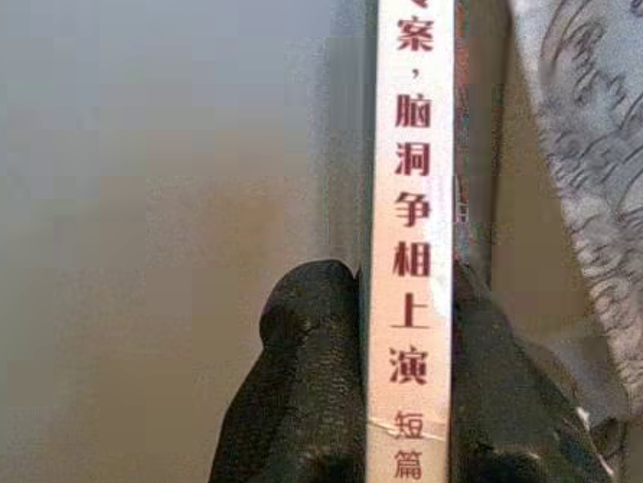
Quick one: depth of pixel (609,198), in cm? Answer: around 34.9 centimeters
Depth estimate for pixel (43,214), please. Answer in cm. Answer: around 38.9 centimeters
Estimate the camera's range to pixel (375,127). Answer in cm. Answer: around 7.0 centimeters
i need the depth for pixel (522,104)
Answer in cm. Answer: around 34.1 centimeters
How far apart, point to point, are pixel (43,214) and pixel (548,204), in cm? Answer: around 32.3 centimeters
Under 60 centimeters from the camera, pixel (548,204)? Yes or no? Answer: yes
